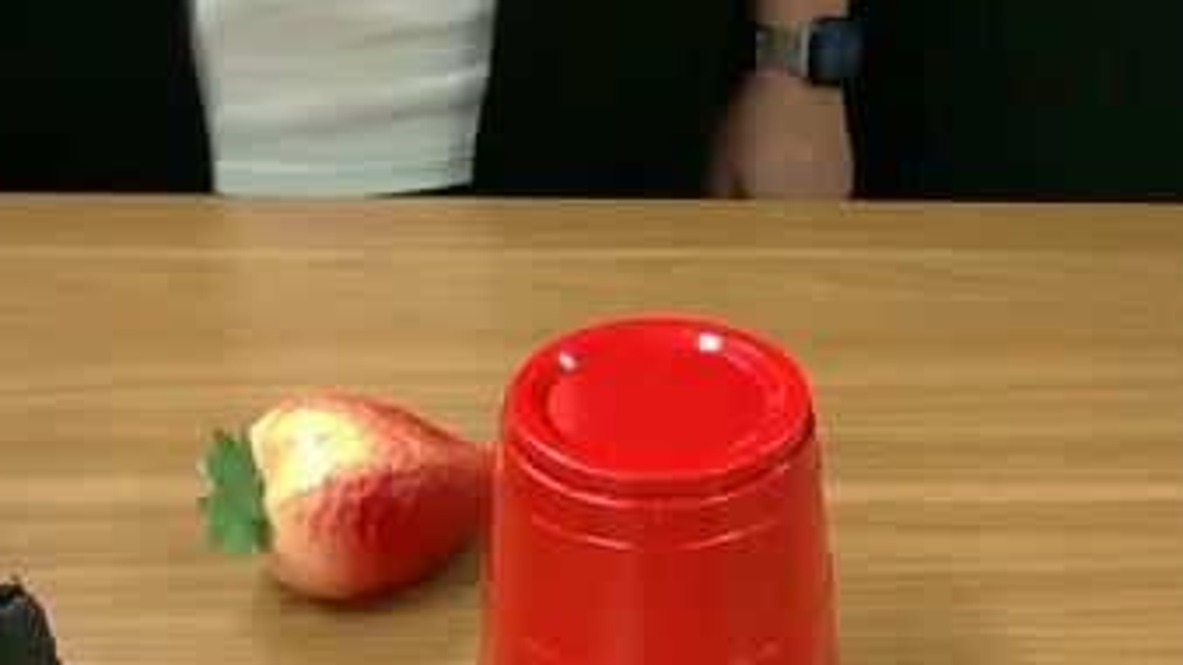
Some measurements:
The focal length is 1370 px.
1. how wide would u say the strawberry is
2.8 inches.
